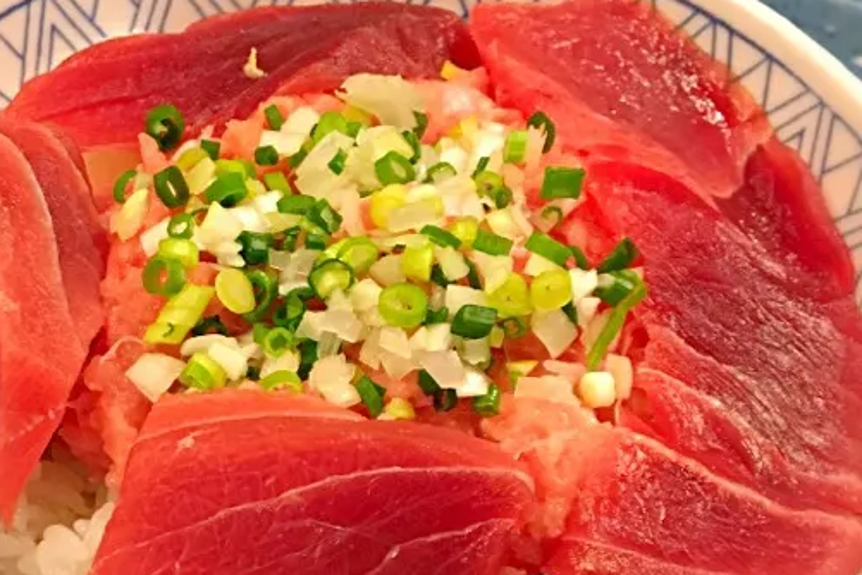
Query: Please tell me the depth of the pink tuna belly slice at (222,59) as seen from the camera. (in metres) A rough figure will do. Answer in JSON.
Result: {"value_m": 0.29}
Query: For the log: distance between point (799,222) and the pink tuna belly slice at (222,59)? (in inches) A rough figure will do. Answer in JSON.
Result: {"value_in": 4}
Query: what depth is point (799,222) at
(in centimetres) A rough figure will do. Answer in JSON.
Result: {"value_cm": 28}
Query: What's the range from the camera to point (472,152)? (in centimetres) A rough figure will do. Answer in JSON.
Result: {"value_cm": 28}
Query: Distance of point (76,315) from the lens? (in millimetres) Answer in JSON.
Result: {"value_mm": 264}
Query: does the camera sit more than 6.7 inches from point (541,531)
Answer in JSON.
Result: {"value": true}
